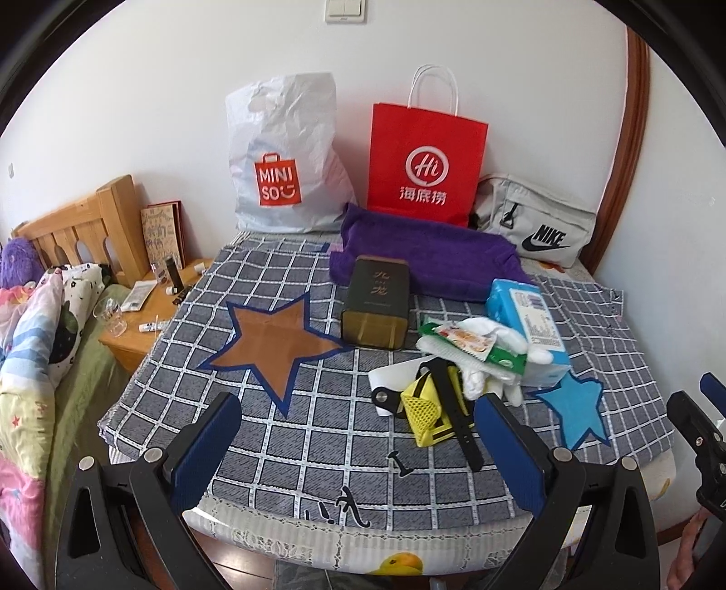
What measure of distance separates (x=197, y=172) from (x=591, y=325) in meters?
1.03

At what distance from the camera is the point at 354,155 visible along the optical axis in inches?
22.77

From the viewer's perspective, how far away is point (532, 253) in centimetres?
55.6

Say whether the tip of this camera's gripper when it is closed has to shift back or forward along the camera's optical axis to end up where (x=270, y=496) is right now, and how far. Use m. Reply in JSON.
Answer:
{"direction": "forward", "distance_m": 0.082}

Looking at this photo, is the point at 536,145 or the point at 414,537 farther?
the point at 536,145

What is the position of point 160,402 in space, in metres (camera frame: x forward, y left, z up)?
(0.260, 0.237, -0.104)

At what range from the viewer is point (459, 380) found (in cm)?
27.2

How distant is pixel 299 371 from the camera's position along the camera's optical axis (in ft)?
1.05

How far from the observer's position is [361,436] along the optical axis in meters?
0.27

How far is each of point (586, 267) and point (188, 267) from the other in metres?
1.28

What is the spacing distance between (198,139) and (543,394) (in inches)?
36.01

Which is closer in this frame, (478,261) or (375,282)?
(375,282)

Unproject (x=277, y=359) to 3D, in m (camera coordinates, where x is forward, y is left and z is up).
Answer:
(0.332, 0.100, -0.054)

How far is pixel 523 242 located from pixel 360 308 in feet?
1.53

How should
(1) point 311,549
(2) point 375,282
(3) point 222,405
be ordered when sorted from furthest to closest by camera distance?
(2) point 375,282 → (1) point 311,549 → (3) point 222,405

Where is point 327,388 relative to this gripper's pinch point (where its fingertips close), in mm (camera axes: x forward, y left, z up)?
(177, 35, -47)

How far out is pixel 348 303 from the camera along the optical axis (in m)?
0.33

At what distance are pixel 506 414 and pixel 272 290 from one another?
398mm

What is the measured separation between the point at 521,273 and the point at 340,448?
44.2 centimetres

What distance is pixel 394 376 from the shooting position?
27.6 centimetres

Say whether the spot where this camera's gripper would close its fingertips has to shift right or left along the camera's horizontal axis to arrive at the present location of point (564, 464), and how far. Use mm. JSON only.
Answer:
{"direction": "right", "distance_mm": 62}

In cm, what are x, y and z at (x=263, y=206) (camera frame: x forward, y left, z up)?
(48.9, 18.4, 21.1)

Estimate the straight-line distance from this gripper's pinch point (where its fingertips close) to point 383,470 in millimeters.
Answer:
165

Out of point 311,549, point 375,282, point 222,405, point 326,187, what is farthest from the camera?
point 326,187

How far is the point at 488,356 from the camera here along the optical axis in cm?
26.0

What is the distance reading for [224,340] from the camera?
344mm

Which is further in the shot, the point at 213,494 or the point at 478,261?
the point at 478,261
